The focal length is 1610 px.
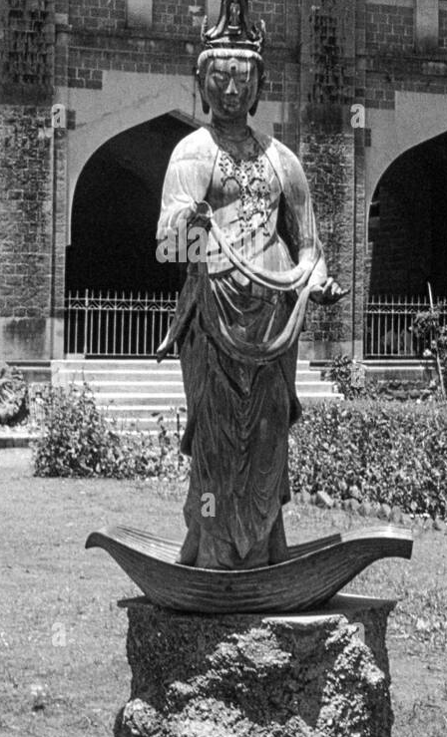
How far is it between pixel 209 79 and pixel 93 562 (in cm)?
601

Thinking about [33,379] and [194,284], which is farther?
[33,379]

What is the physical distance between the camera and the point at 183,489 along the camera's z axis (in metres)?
14.1

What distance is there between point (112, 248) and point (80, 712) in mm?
18091

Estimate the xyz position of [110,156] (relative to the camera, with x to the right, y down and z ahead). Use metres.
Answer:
(-1.72, -3.23, 24.36)

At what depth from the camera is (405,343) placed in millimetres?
21811

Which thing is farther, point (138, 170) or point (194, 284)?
point (138, 170)

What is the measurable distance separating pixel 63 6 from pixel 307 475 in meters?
8.31

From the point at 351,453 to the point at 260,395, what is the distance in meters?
8.83

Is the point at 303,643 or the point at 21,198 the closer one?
the point at 303,643

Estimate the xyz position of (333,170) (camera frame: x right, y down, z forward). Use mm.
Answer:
(1445, -2600, 21024)

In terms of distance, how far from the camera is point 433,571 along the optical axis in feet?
35.0

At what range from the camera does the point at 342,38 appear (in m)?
21.2

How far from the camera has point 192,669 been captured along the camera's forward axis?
194 inches

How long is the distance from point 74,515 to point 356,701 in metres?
8.07

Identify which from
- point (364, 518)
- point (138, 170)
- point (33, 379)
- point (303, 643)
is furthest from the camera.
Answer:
point (138, 170)

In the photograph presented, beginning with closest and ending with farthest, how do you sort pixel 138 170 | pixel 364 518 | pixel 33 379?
1. pixel 364 518
2. pixel 33 379
3. pixel 138 170

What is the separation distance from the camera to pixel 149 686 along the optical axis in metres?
5.01

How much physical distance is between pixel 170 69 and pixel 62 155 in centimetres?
198

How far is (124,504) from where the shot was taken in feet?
43.6

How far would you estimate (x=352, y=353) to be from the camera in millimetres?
21092

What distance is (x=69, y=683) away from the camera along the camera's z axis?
757cm

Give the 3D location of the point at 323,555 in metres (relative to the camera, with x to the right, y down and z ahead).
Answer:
(0.31, 0.58, 4.99)
